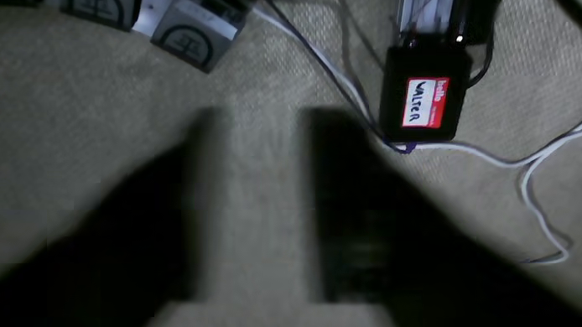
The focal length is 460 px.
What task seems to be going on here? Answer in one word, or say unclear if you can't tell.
Unclear
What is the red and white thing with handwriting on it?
It is a name sticker on a black boxy device.
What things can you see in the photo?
There are a black device with a sticker, thin pale and dark cables, some dark blocks with round markings, and blurry dark gripper fingers over a greyish-beige surface.
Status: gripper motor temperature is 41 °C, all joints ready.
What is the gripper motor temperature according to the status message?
The gripper motor temperature is 41 °C.
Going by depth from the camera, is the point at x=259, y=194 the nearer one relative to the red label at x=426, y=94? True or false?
false
